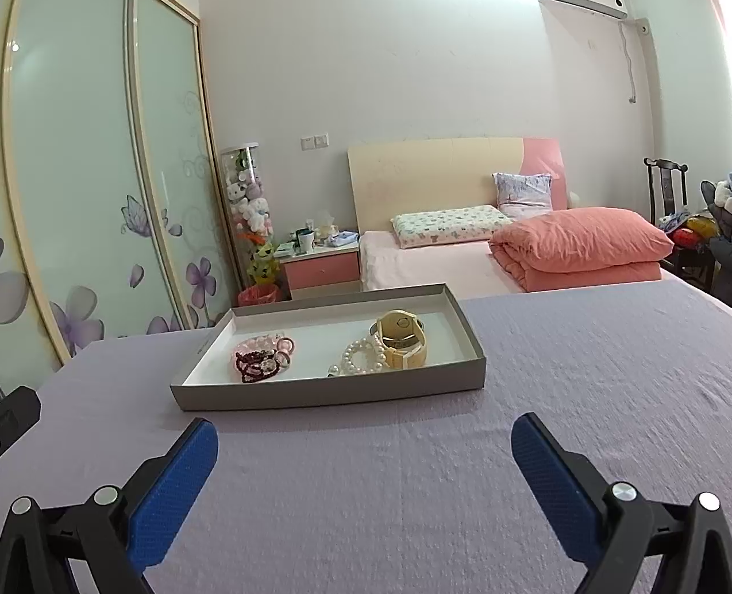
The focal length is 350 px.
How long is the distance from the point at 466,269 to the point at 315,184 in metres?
1.215

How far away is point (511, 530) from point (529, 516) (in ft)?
0.055

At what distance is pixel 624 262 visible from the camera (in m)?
1.082

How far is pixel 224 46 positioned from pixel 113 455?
2558mm

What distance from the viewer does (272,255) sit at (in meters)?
2.166

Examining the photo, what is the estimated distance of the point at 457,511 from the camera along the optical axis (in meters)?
0.202

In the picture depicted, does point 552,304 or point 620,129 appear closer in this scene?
point 552,304

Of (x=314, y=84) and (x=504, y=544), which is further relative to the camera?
(x=314, y=84)

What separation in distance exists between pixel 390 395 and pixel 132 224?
1.452 metres

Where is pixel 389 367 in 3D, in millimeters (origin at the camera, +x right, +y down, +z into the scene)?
(25, 75, 375)

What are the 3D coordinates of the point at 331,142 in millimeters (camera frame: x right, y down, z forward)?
(-219, -1000, 2133)

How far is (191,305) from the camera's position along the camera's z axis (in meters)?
1.678

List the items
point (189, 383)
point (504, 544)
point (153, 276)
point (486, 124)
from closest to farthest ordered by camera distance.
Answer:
point (504, 544) < point (189, 383) < point (153, 276) < point (486, 124)

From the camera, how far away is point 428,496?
218mm

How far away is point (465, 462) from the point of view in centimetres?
24.1

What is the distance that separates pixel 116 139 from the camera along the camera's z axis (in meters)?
1.127

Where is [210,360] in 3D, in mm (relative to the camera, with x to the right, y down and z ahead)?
(-203, 80, 426)

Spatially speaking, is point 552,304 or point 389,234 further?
point 389,234

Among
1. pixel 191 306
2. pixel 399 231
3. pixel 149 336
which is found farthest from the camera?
pixel 399 231

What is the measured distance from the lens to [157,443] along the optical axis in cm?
29.3

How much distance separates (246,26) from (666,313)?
2661 mm

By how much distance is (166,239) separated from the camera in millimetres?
1489

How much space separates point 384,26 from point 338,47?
1.125 ft
